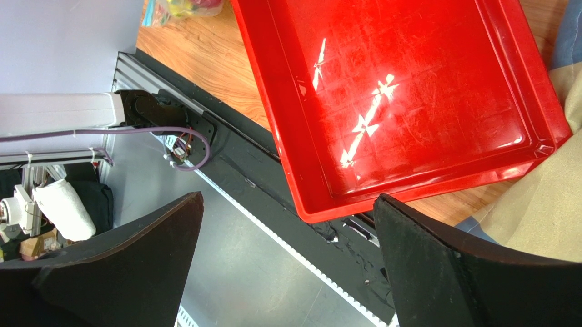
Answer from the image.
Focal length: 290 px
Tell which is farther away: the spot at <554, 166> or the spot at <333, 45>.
The spot at <333, 45>.
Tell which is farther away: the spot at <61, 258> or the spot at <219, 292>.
The spot at <219, 292>.
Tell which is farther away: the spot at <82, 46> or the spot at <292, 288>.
The spot at <82, 46>.
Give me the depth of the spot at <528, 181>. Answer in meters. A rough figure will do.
Roughly 0.26 metres.
